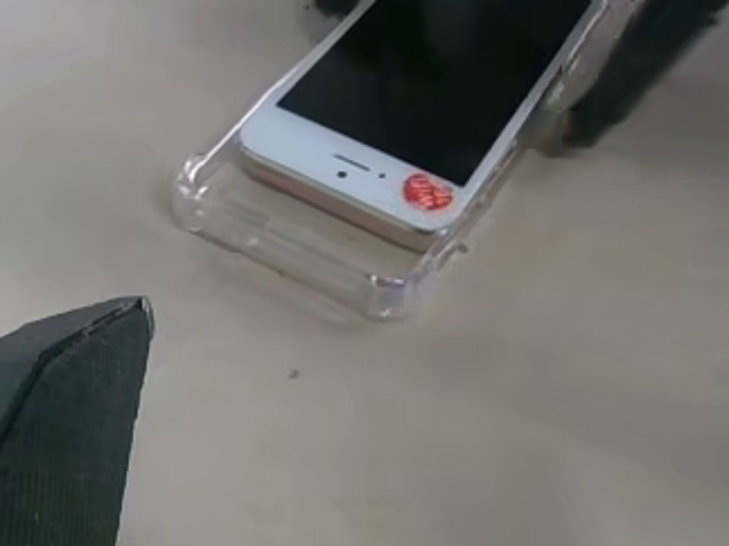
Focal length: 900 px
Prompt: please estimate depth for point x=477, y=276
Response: 17.5 cm

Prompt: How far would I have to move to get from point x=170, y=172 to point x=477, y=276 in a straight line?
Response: 6.6 cm

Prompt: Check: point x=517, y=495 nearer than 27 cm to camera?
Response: yes

